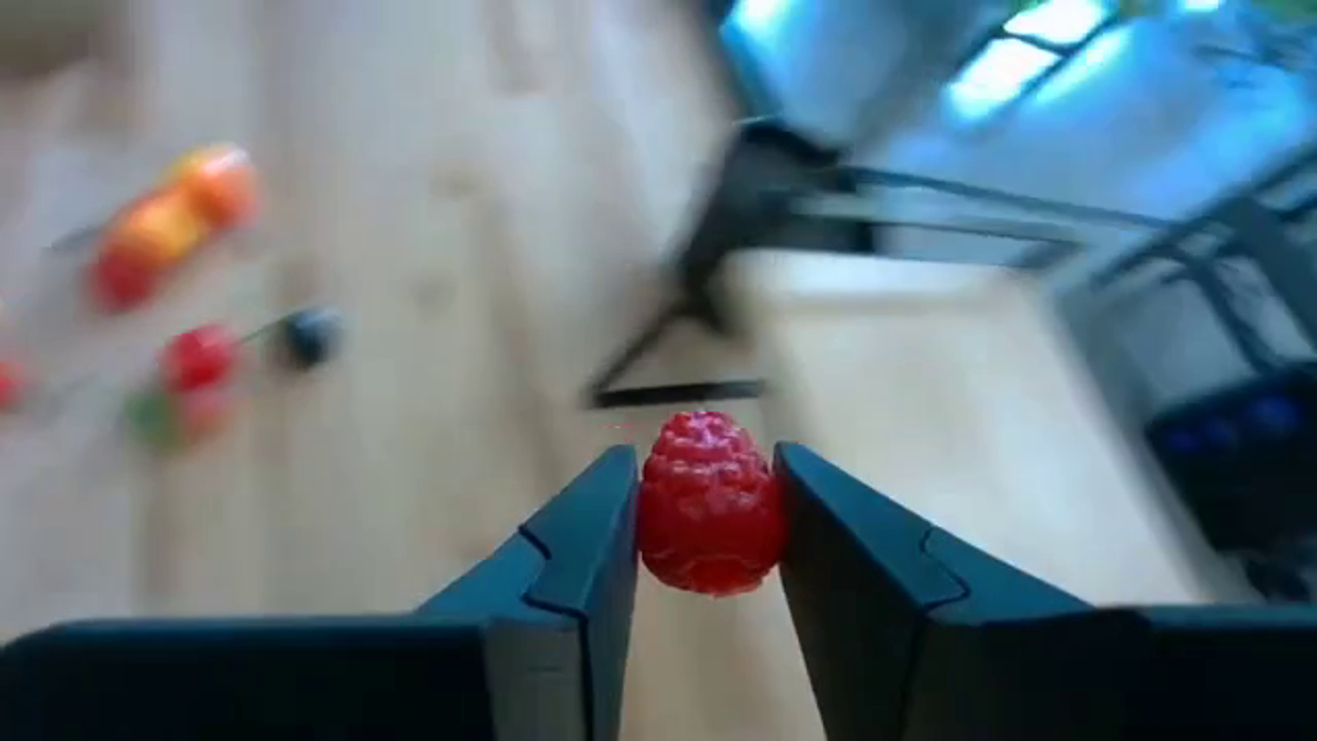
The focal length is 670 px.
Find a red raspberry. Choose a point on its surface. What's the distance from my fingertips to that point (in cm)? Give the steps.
Where the fingertips would meet: pixel (719, 480), depth ~ 10.9 cm
Red raspberry: pixel (710, 536), depth ~ 9.3 cm
Forward = object depth - fingertip depth = 9.3 - 10.9 = -1.6 cm
Right of the fingertips ~ -0.3 cm
Down from the fingertips ~ 0.5 cm
Straight-line distance = sqrt(forward**2 + right**2 + down**2) = sqrt((-1.6)**2 + (-0.3)**2 + 0.5**2) = 1.7 cm
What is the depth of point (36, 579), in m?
0.238
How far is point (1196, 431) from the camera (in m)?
2.183
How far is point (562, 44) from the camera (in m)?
0.510
